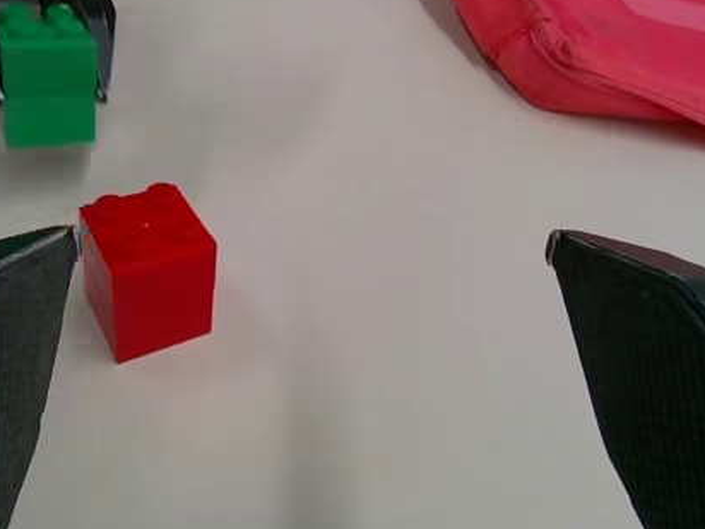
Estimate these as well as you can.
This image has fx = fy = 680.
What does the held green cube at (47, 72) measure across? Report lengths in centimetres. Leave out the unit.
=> 3.1
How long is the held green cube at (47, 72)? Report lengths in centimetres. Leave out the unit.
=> 4.5
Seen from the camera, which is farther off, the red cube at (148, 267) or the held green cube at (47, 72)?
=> held green cube
